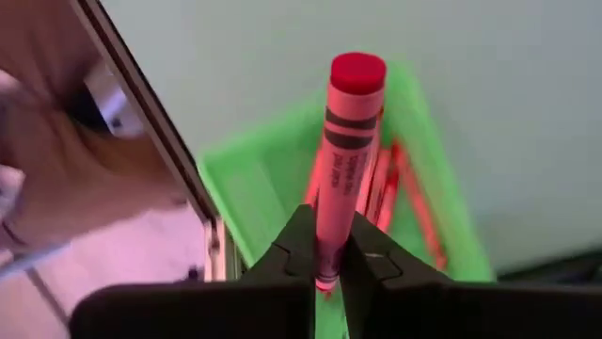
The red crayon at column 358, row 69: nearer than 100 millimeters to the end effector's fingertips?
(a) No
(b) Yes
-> (b)
